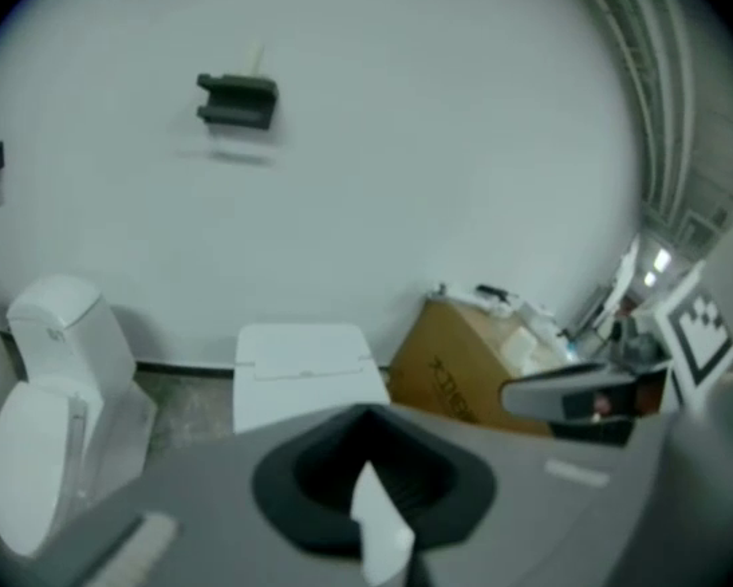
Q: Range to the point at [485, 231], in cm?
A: 77.5
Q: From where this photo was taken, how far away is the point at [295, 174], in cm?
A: 48.2
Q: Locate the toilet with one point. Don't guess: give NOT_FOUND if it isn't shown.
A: [303, 374]
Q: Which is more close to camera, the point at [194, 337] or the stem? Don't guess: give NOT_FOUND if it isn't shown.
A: NOT_FOUND
